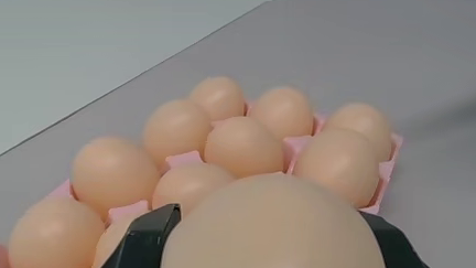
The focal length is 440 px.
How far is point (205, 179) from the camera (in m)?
0.185
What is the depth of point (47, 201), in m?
0.177
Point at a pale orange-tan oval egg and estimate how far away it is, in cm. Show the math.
Position in the image: (240, 146)
Opposite edges: (204, 153), (279, 140)
Size in the image = sqrt((279 - 204)^2 + (153 - 140)^2) = 76 px
Actual size ≈ 3.9 cm
Depth = focal length * actual size / size in the image = 440 * 3.9 / 76 = 22.6 cm
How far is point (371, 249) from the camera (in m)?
0.069
